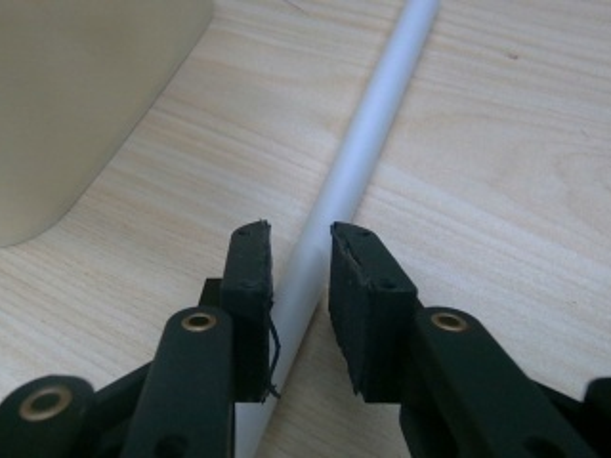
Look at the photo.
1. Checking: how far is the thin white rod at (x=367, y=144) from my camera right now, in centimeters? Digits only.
13.8
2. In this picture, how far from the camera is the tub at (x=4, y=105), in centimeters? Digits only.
9.1
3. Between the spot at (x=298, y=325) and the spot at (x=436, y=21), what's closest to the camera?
spot at (x=298, y=325)
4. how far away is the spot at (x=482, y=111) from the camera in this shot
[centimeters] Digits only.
14.9
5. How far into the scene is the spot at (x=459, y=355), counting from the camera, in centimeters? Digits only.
6.2
